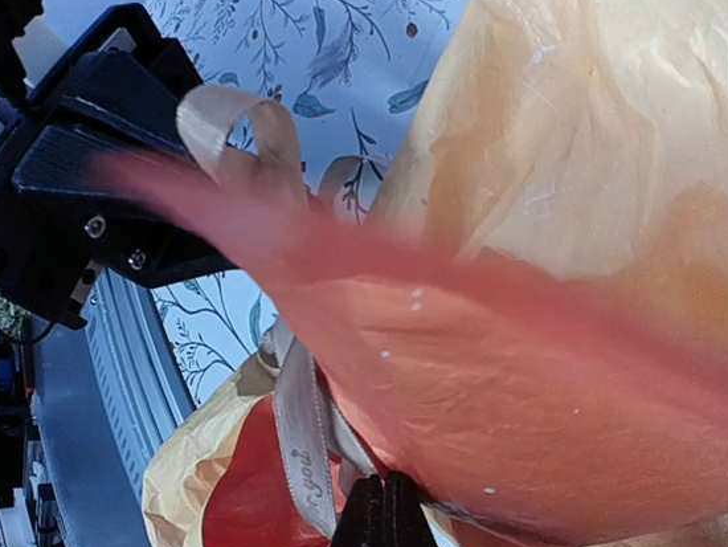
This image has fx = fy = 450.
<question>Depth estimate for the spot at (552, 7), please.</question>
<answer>It's 9.9 centimetres away.</answer>
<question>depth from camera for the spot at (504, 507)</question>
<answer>Roughly 7.6 centimetres from the viewpoint.</answer>
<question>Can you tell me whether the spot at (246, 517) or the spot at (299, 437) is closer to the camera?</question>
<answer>The spot at (299, 437), it seems.</answer>
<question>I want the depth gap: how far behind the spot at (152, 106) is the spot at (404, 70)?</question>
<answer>Estimated 7.8 centimetres.</answer>
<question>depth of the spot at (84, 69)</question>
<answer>I'd estimate 10.1 centimetres.</answer>
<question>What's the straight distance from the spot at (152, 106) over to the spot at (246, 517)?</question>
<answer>Close to 12.7 centimetres.</answer>
